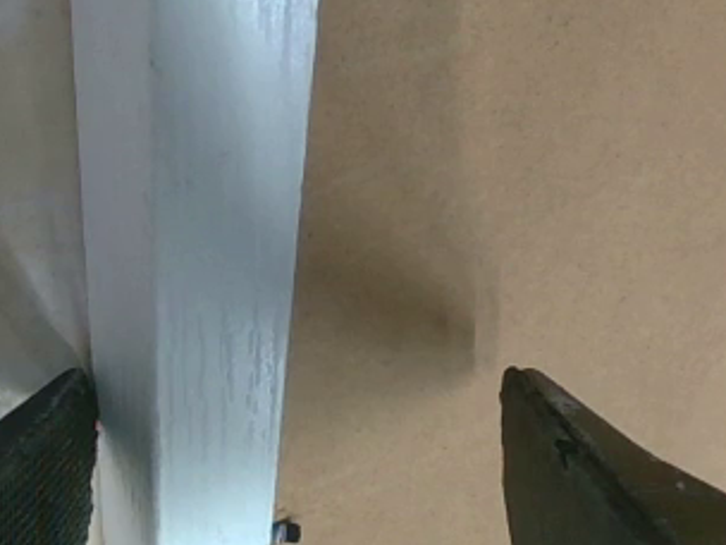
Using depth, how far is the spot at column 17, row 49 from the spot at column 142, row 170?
2.1 cm
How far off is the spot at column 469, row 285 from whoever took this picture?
15.6 cm
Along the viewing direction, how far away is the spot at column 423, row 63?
12.7 cm
